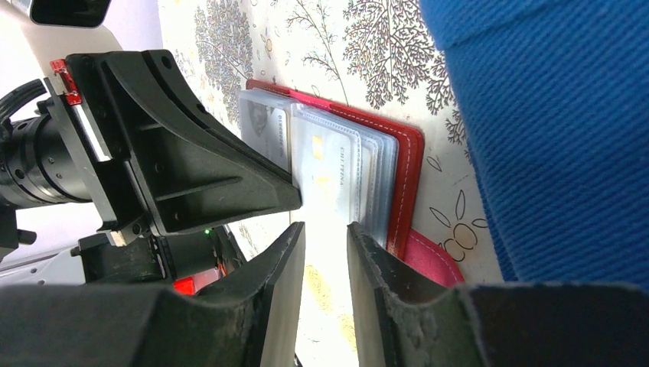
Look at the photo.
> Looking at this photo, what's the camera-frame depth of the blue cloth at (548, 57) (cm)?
5.4
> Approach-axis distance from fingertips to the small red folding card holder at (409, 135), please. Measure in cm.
1.1
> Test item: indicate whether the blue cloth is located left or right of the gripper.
right
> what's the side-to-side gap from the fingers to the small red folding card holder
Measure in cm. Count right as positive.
+3.1
